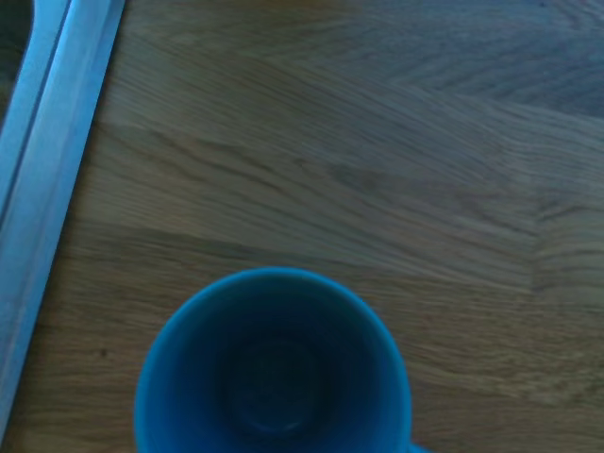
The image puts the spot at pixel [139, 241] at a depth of 286 millimetres.
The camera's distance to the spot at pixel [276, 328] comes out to 254 millimetres.
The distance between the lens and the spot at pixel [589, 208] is 305 millimetres.
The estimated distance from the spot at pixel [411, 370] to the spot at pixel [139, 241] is 151 millimetres.
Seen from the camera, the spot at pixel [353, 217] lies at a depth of 296 millimetres.
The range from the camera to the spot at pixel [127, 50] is 305 millimetres.
